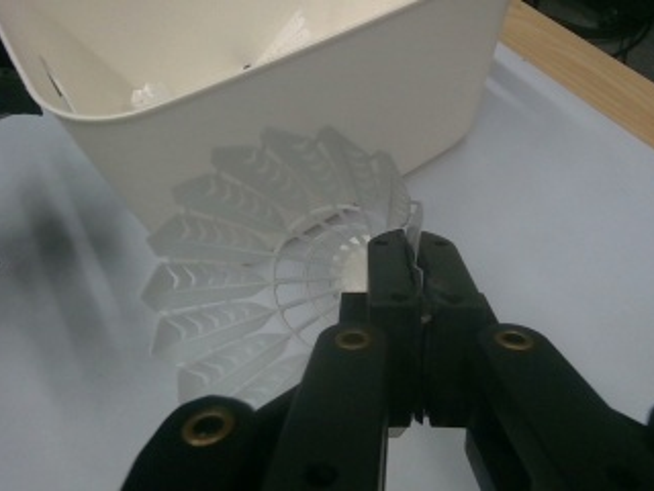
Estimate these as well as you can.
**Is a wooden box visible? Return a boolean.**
false

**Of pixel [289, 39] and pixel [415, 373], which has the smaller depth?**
pixel [415, 373]

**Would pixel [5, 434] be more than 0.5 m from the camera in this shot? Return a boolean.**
false

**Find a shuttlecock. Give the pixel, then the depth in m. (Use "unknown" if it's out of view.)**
[260, 254], 0.164 m

